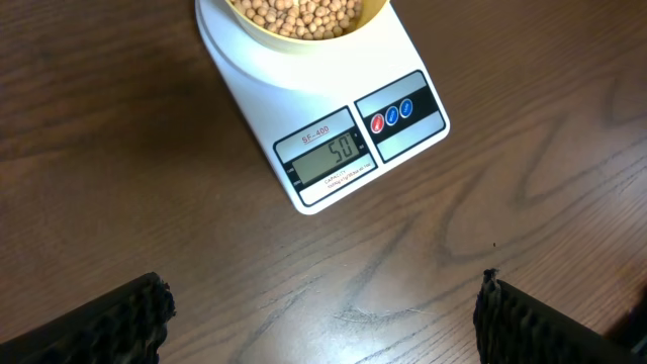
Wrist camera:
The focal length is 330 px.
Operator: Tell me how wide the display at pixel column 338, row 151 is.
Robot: Around 0.019 m, I'd say.
